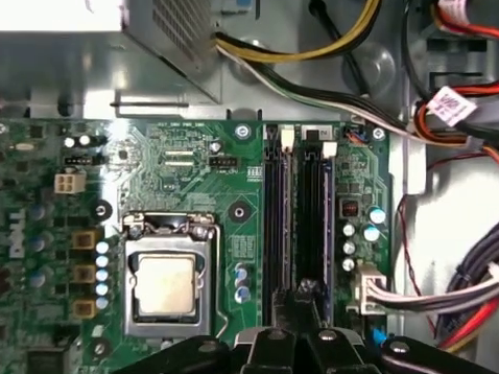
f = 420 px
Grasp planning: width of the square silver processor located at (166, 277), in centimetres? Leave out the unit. 3.2
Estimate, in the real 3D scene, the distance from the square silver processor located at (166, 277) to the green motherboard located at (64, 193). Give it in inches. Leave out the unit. 2.8
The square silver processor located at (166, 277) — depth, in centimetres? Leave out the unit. 21.7
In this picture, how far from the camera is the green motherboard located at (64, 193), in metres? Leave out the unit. 0.223
